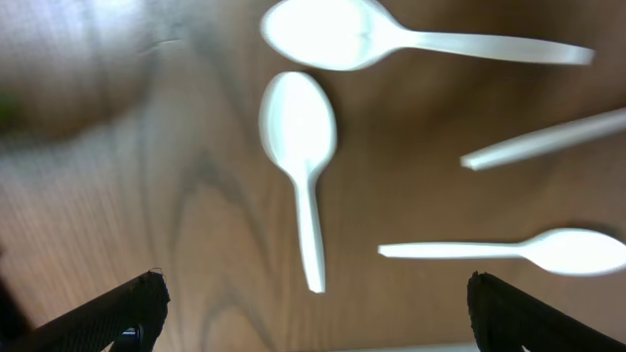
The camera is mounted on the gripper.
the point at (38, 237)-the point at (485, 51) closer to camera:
The point at (485, 51).
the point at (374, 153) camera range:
19.7 cm.
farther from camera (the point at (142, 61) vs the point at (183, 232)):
The point at (183, 232).
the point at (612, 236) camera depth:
23.2 cm.
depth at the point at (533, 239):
23.1 cm.
